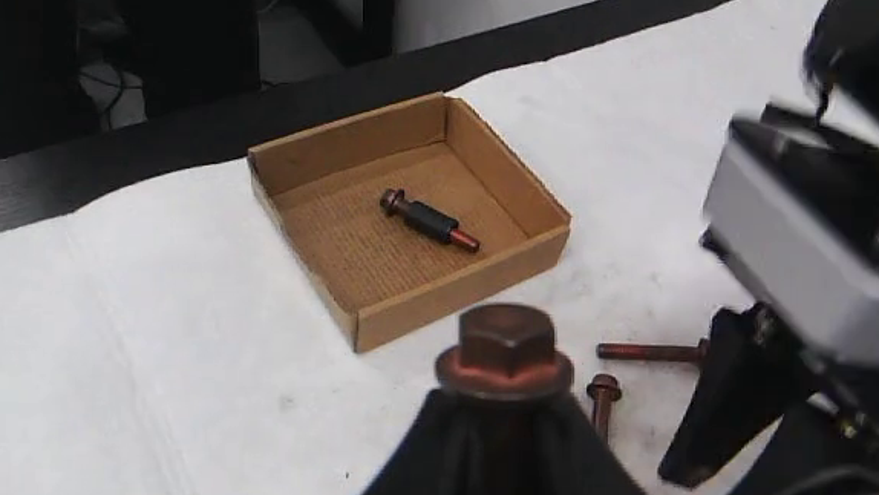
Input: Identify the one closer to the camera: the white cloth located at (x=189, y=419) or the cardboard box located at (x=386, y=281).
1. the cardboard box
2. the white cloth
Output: 2
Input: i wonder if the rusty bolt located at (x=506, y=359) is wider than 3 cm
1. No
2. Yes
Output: 1
